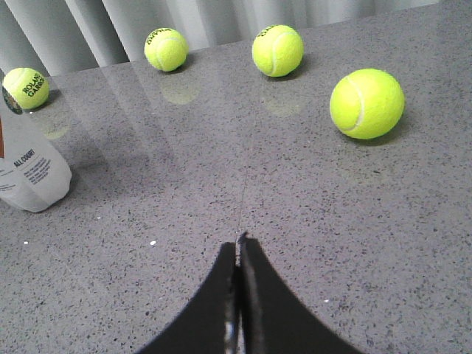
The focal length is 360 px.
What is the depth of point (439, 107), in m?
0.374
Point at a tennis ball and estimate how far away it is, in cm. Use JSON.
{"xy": [367, 99], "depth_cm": 32.6}
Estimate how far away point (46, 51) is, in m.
0.707
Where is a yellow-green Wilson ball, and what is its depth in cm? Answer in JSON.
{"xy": [277, 47], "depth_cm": 45.7}
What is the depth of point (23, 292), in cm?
32.3
